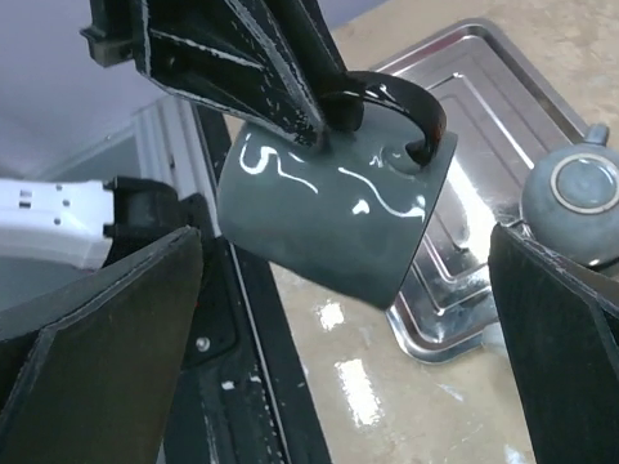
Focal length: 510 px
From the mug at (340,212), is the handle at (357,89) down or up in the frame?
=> up
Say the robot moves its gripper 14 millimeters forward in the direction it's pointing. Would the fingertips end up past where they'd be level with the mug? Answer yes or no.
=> no
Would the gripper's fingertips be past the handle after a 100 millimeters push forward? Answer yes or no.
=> yes
